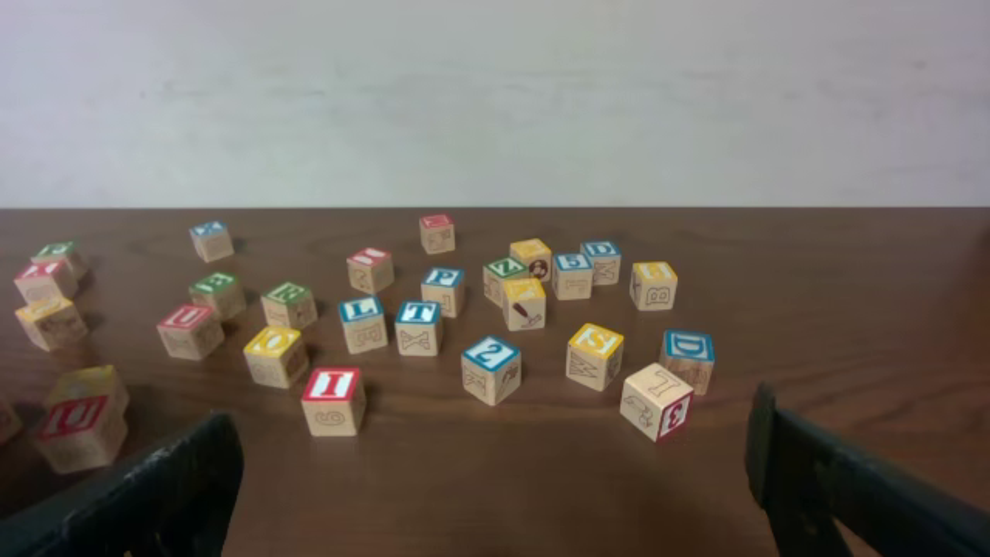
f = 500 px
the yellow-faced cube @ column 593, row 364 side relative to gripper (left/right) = Right.
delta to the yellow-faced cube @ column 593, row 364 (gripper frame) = Right: 6.8 cm, down: 12.4 cm, forward: 21.3 cm.
